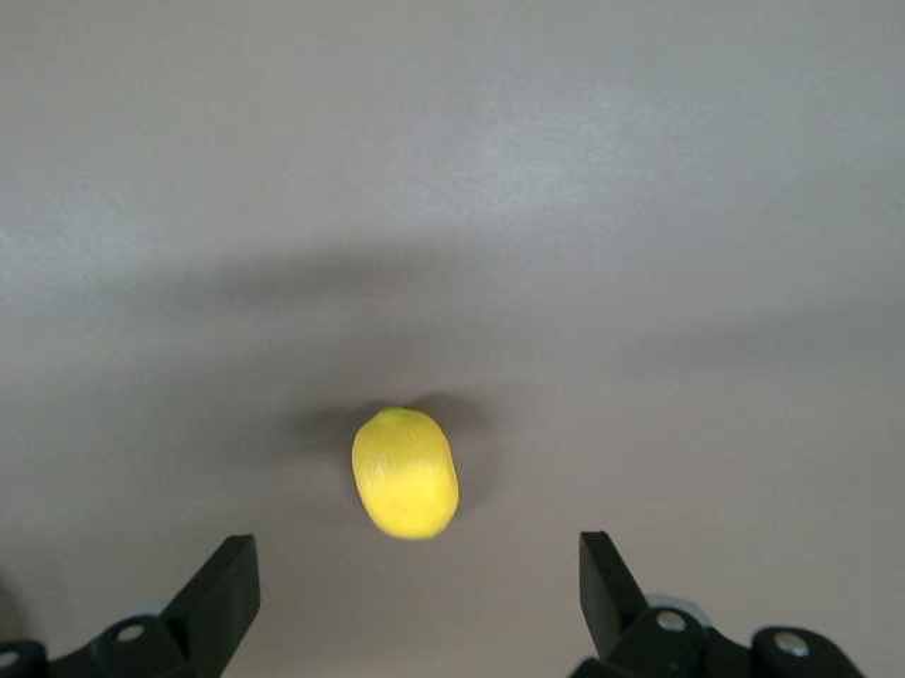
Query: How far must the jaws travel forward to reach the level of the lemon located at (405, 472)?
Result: 14.4 centimetres
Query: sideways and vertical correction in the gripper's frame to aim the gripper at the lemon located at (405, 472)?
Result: left: 1.7 centimetres, then down: 3.1 centimetres
